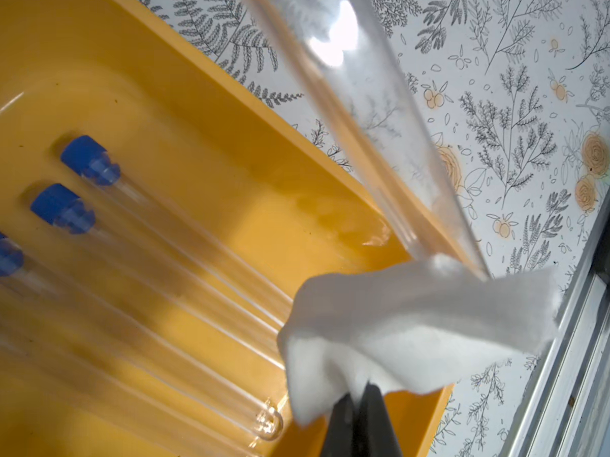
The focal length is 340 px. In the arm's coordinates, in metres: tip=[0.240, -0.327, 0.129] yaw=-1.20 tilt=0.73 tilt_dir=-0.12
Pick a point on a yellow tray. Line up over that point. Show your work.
Yellow tray: pixel (19, 36)
Where the gripper would land: (280, 333)
Offset right in the image ~ -0.113 m
Offset up in the image ~ 0.119 m
Image right, in the arm's axes = (cos(yaw), sin(yaw)) = (cos(-1.20), sin(-1.20)) = (0.362, -0.932)
Image up, in the arm's axes = (-sin(yaw), cos(yaw)) = (0.932, 0.362)
Move = offset right * image right + offset up * image up = -0.113 * (0.362, -0.932) + 0.119 * (0.932, 0.362) = (0.070, 0.148) m
Target = tip + move = (0.240, -0.327) + (0.070, 0.148) = (0.310, -0.179) m
Distance to move = sqrt(0.070**2 + 0.148**2) = 0.164 m
Lined up to begin with (within 0.02 m)? 0.164 >= 0.02, so no
